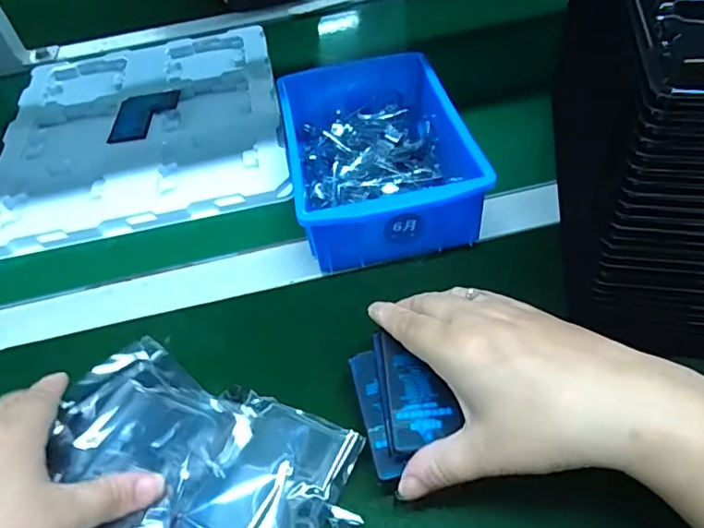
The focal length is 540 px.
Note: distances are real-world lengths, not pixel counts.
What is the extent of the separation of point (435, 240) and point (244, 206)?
16.8cm

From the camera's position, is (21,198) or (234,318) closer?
(234,318)

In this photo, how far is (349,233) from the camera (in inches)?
14.51

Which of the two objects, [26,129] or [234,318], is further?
[26,129]

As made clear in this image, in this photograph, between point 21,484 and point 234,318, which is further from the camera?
point 234,318

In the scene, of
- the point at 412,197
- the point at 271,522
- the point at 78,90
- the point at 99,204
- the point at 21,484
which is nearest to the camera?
the point at 21,484

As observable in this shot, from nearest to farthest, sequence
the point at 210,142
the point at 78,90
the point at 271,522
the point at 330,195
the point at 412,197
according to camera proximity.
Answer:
the point at 271,522 < the point at 412,197 < the point at 330,195 < the point at 210,142 < the point at 78,90

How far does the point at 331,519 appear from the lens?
28.0cm

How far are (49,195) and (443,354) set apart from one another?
0.43 metres

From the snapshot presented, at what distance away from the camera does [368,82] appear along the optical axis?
1.612ft

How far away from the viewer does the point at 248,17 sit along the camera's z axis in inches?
27.56

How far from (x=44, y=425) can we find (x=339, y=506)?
0.500 feet

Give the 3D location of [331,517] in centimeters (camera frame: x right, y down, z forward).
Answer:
(-1.1, 13.1, 28.0)

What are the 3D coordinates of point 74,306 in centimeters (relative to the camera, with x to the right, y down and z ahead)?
(-21.1, 3.3, 41.0)

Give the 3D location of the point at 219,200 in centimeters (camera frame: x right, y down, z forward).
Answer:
(-11.2, -5.4, 45.7)

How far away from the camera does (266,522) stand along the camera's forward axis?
0.28m

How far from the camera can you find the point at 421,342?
26.3 cm

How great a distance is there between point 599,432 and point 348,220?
0.20 metres

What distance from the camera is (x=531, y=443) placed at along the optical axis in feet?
0.73

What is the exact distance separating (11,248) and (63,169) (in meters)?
0.12

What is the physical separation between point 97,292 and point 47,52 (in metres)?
0.46

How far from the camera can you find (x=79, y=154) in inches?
21.66

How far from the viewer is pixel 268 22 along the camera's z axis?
2.244ft
